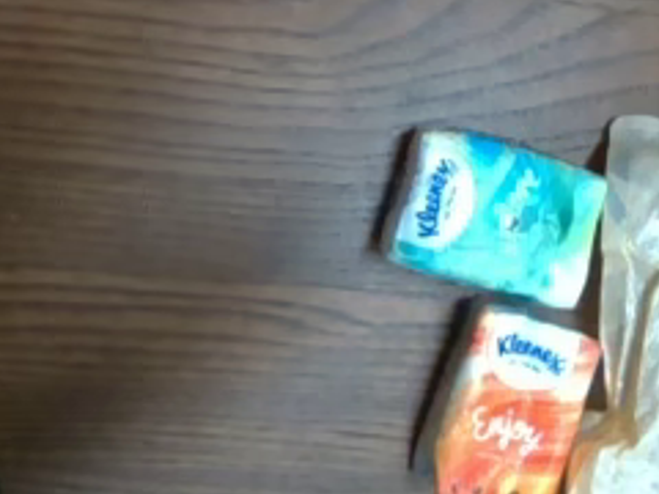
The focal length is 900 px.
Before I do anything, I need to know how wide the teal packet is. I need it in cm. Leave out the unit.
7.3
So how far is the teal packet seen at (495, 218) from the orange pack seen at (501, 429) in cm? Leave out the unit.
7.9
